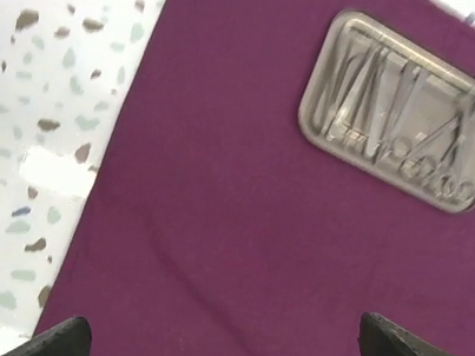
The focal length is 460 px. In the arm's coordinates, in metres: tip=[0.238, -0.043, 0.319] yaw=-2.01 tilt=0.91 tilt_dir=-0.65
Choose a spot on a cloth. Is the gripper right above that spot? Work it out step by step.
Cloth: at (233, 250)
Spot straight below the gripper: (156, 282)
Error right in the picture ≈ 0.077 m
Error up in the picture ≈ 0.032 m
Picture right, in the arm's axes = (cos(yaw), sin(yaw)) = (cos(-2.01), sin(-2.01)) = (-0.425, -0.905)
Picture up, in the arm's axes = (-sin(yaw), cos(yaw)) = (0.905, -0.425)
Move = error right × picture right + error up × picture up = 0.077 × (-0.425, -0.905) + 0.032 × (0.905, -0.425) = (-0.004, -0.083) m
Goal = tip + move = (0.238, -0.043) + (-0.004, -0.083) = (0.234, -0.126) m
Length of the move = √((-0.004)² + (-0.083)²) = 0.083 m
Lined up (within 0.02 m)? 0.083 ≥ 0.02, so no
